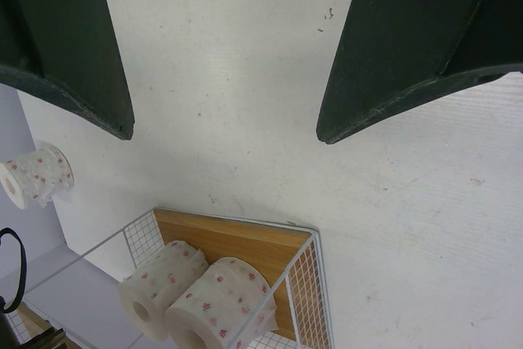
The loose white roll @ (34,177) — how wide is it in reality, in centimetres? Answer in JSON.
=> {"answer_cm": 14.8}
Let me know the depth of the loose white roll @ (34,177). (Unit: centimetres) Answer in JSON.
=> {"answer_cm": 66.9}
